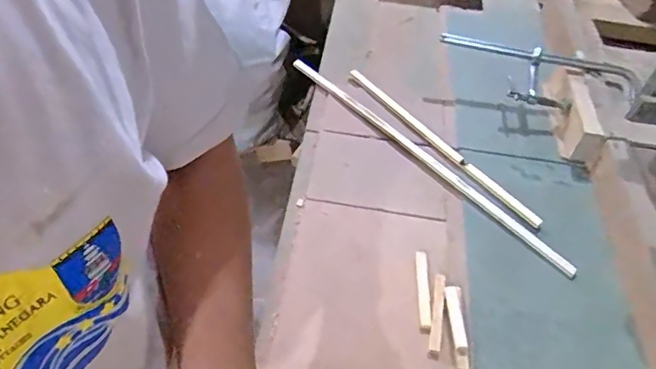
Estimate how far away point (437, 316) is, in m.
0.61
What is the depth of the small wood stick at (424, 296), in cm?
63.2
